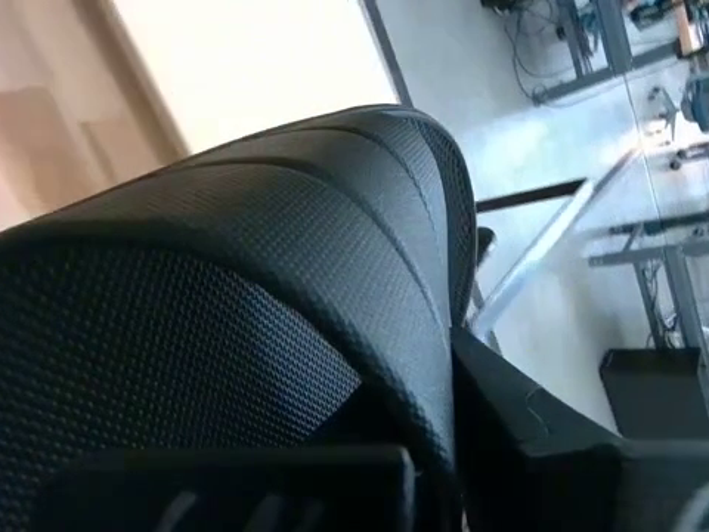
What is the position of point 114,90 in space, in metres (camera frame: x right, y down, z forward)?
(-0.140, -0.103, 0.292)

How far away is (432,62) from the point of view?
7.145 ft

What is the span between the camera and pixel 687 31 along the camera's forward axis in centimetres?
247.9

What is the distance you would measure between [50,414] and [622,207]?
4.530m

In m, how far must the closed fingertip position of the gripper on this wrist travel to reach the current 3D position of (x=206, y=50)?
0.252

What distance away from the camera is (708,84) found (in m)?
4.097

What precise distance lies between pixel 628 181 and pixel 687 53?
174.6 cm

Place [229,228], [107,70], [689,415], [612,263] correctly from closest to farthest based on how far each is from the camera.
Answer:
[229,228] < [107,70] < [689,415] < [612,263]

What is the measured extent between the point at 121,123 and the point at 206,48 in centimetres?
6.7

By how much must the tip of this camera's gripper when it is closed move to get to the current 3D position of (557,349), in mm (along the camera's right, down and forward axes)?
(1223, 491, 2718)

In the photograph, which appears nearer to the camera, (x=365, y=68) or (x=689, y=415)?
(x=365, y=68)

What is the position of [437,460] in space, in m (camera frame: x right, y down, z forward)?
(0.011, 0.025, 0.062)

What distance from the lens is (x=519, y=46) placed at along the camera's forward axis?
111.59 inches

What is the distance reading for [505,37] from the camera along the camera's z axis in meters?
2.738

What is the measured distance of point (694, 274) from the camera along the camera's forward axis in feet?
10.479

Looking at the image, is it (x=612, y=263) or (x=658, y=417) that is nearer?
(x=658, y=417)

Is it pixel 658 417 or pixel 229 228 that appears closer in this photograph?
pixel 229 228

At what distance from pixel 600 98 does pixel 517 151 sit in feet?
5.923

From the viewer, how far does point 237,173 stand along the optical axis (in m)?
0.082

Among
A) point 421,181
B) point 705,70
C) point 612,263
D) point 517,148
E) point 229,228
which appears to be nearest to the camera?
point 229,228

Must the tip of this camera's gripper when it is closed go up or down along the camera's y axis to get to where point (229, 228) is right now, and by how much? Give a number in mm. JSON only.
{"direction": "up", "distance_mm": 24}

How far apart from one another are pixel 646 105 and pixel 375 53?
17.423ft

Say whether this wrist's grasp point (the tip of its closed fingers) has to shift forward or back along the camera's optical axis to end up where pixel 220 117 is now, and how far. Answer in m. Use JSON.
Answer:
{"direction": "forward", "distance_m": 0.180}

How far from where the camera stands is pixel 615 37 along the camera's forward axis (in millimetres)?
2602

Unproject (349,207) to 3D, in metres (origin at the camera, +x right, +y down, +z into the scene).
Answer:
(-0.001, -0.010, 0.081)

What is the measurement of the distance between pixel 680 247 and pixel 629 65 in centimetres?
134.0

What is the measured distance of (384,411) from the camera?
0.066 metres
